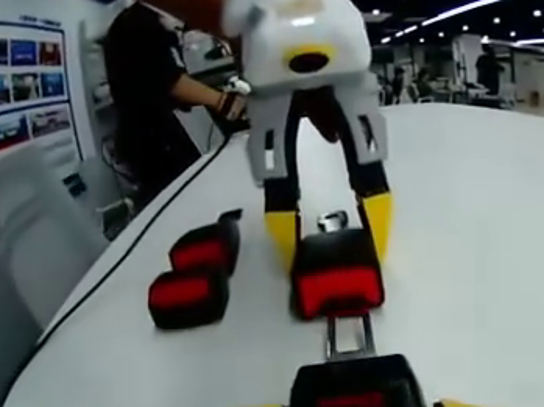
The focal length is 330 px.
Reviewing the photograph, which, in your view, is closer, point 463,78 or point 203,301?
point 203,301

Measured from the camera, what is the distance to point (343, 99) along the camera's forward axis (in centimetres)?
19.9

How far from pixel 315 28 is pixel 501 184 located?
11.83 inches

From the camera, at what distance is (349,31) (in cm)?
15.6

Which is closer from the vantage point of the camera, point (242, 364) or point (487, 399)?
point (487, 399)

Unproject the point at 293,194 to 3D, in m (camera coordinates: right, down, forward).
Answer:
(0.014, -0.006, 0.213)

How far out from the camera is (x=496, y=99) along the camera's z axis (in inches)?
168.36

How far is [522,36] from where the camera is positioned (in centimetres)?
410.9

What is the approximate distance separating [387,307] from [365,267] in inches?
1.27

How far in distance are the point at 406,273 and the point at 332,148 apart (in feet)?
1.645

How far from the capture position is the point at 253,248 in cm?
29.3

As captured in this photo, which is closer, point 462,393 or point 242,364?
point 462,393

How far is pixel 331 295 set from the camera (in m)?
0.171

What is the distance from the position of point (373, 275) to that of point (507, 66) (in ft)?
20.885

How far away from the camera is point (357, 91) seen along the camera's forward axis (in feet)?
0.647

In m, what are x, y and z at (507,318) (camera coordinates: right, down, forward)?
(0.125, 0.059, 0.136)

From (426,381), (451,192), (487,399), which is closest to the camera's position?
(487,399)

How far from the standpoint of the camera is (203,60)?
225.7cm

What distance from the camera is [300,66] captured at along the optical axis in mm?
171

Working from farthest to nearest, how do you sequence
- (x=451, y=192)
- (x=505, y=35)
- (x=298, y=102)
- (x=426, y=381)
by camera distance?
(x=505, y=35) > (x=451, y=192) > (x=298, y=102) > (x=426, y=381)

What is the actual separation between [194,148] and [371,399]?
114.9 cm

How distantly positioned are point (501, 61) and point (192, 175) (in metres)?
6.133

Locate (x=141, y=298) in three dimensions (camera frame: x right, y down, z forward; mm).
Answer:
(-115, 74, 257)
